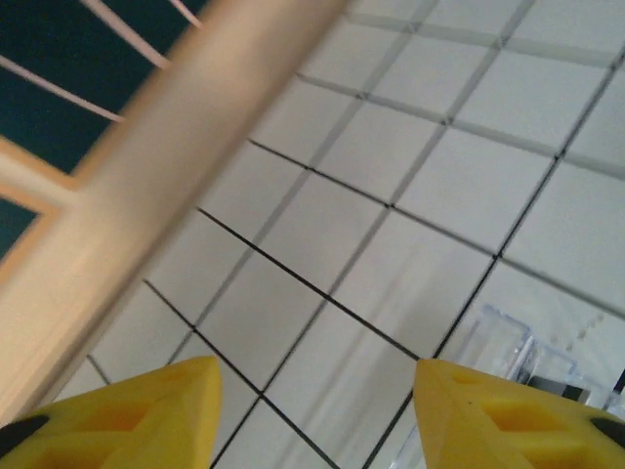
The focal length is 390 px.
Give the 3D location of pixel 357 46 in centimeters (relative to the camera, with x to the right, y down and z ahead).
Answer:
(5.5, -22.2, 44.9)

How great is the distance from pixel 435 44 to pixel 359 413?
1.209 ft

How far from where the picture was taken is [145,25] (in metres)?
0.36

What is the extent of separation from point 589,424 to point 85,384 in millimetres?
461

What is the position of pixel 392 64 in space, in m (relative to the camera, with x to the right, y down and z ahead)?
(0.088, -0.186, 0.417)

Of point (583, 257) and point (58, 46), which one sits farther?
point (58, 46)

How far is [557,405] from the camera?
0.224ft

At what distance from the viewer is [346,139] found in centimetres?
40.0

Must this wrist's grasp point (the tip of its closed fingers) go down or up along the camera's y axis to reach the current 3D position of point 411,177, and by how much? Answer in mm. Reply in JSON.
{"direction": "up", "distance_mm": 88}

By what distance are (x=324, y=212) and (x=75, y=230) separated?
25.3 cm

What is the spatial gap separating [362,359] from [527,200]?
18.1cm

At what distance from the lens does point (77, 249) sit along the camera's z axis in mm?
399

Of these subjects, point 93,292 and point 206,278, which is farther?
point 93,292

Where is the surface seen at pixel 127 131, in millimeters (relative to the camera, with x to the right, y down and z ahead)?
(-185, -106, 386)

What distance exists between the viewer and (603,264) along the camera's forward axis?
0.879 feet

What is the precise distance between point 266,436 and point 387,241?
189 millimetres

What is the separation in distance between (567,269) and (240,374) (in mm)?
274

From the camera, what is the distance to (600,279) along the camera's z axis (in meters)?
0.27

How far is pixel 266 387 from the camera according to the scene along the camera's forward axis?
1.075ft

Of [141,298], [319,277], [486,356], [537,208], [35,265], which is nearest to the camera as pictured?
[486,356]

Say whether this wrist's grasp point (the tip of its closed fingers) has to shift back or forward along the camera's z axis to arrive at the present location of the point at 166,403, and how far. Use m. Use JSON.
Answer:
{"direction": "back", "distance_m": 0.025}

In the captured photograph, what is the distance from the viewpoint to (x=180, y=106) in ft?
1.36

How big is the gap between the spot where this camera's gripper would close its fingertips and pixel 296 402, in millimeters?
240

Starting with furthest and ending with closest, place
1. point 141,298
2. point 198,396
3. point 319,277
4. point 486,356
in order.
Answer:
point 141,298, point 319,277, point 486,356, point 198,396

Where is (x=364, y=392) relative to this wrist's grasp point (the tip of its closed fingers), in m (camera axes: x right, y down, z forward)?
(0.040, 0.085, 0.201)

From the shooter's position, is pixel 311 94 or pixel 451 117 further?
pixel 311 94

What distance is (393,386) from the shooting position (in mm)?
289
